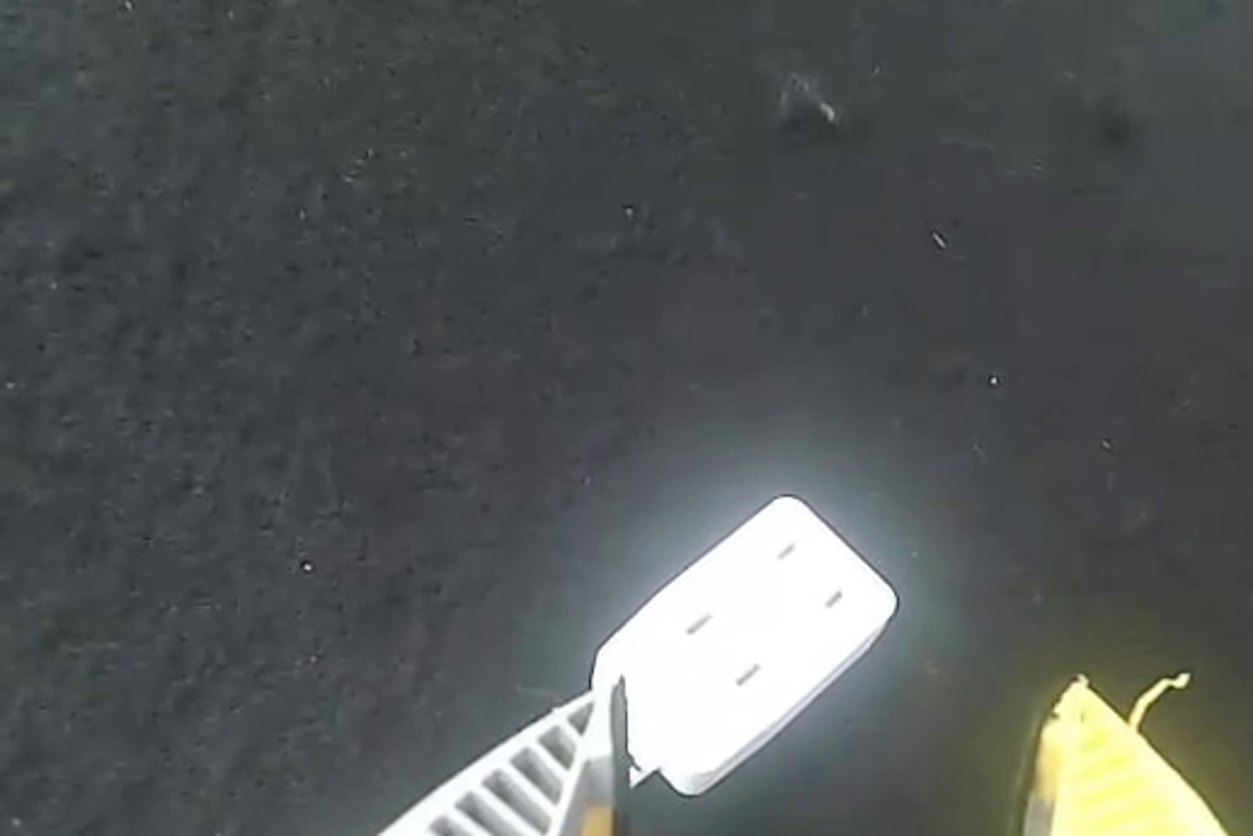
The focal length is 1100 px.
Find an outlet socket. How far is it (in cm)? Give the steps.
Location: (745, 640)
Edge pixels: (669, 581), (792, 718)
Span in pixels = sqrt((792 - 669)^2 + (718 - 581)^2) = 184 px
True span ≈ 3.1 cm
Depth = focal length * true span / span in pixels = 1100 * 3.1 / 184 = 18.5 cm
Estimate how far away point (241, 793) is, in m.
0.18
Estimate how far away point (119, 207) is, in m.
0.23
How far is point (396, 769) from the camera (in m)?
0.18
